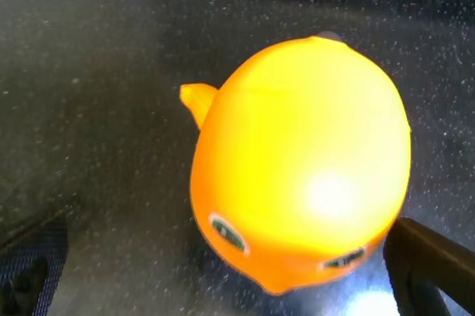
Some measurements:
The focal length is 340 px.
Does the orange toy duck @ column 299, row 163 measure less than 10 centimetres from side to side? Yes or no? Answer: Yes
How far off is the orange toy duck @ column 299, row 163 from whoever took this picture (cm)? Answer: 7 centimetres
